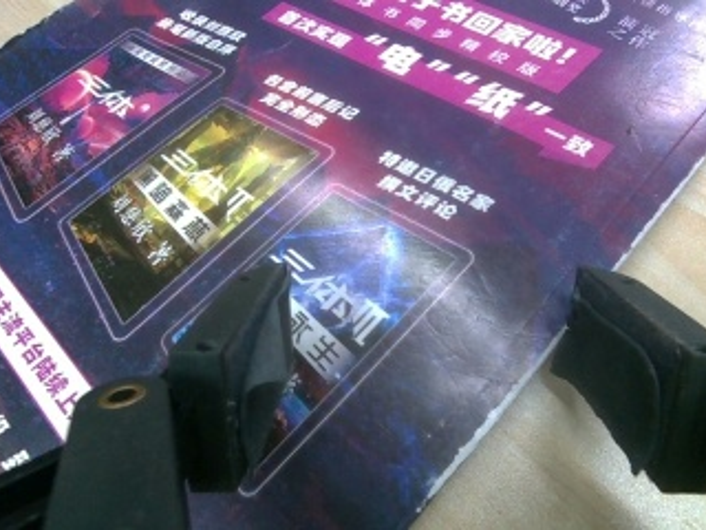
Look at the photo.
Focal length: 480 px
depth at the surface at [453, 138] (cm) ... 12.7
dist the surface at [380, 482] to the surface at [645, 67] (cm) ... 13.1
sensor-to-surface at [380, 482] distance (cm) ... 9.3
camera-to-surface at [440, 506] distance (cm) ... 9.5
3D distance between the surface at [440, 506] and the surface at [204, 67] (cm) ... 13.8
